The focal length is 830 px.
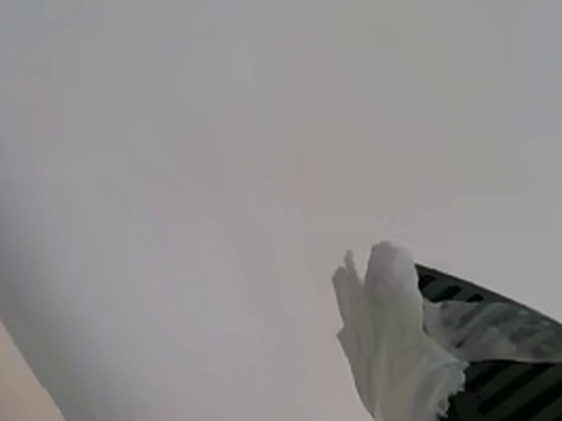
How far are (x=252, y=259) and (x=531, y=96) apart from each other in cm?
19.6

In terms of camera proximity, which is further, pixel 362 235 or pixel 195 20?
pixel 362 235

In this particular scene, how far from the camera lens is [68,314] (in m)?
0.598

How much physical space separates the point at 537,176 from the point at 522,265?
0.067 metres

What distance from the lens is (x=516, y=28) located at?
41.9 cm

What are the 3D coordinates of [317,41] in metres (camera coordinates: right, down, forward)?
(0.018, -0.086, 0.434)

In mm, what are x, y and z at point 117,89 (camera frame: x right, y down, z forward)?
(-93, -68, 466)

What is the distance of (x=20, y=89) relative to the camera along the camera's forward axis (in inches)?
18.59

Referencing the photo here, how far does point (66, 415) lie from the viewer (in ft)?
2.236

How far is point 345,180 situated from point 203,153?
0.276ft

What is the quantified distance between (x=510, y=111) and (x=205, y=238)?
0.198m

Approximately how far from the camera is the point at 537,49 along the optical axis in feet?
1.394

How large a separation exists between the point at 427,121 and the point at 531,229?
9.6cm

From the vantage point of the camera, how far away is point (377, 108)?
1.499ft

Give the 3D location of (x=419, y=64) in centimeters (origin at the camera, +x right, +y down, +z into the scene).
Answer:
(6.9, -7.3, 43.6)

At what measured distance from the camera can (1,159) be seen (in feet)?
1.663

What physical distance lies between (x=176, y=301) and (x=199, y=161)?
12.5 cm

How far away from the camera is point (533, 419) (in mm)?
91

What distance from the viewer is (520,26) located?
41.8 centimetres
